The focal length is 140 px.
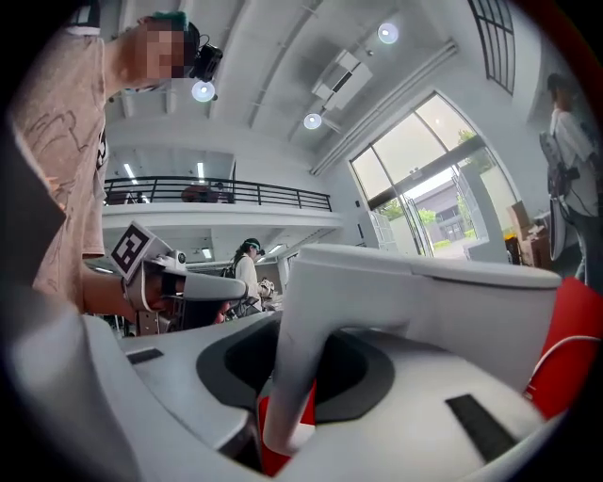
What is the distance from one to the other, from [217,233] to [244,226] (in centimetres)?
97.6

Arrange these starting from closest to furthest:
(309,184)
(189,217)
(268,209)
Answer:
(189,217), (268,209), (309,184)

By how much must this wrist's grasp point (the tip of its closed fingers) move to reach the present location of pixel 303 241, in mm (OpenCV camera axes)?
(97, 38, 5812)

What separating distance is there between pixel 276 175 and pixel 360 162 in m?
2.822

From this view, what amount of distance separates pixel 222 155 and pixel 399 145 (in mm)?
5489

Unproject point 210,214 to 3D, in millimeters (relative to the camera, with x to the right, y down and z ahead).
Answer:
(-1954, -540, 2722)

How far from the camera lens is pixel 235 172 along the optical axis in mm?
3641

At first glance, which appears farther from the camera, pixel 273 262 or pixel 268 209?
pixel 273 262

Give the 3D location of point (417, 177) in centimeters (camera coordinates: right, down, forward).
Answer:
(292.4, -156.1, 282.3)

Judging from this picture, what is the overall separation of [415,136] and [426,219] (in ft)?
7.436

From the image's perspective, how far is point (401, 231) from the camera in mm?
3373

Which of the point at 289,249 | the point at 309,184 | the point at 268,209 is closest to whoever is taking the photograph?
the point at 268,209

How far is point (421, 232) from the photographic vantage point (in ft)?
9.932

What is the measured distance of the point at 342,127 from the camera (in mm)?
3848

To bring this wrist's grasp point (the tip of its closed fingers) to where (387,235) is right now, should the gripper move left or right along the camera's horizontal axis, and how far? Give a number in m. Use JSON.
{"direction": "right", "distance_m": 1.885}

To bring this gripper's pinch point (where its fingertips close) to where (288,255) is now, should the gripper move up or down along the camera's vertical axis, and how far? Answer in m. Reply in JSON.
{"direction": "down", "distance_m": 0.731}

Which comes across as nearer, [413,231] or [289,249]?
[413,231]

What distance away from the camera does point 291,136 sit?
4394 millimetres

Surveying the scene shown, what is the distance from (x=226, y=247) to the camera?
457.9 centimetres

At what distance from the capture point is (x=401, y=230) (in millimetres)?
3374

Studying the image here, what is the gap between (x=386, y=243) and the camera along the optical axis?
2684mm

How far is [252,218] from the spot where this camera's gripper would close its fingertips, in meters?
3.325

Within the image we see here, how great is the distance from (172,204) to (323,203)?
4223 millimetres

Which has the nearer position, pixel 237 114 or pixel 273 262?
pixel 237 114

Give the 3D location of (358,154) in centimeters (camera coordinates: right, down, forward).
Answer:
(191.7, -285.7, 420.1)

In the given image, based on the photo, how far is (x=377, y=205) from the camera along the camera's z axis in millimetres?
3878

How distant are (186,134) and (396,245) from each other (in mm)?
6546
